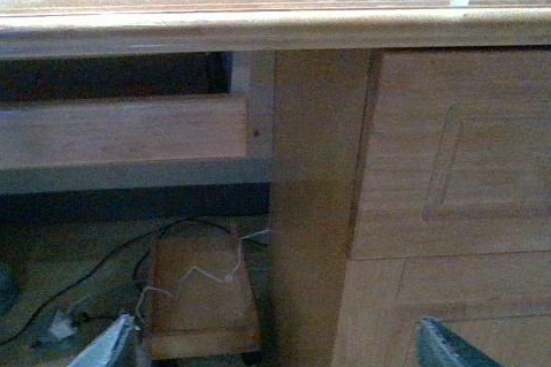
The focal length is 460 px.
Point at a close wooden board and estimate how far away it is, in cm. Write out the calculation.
Position in the image: (186, 127)
Opposite edges: (55, 101), (57, 164)
Apparent span = √((57 - 55)² + (164 - 101)²) = 63 px
Real span ≈ 4.7 cm
Depth = focal length × real span / apparent span = 460 × 4.7 / 63 = 34.3 cm
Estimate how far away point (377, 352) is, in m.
0.530
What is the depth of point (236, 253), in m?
1.265
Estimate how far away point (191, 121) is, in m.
0.344
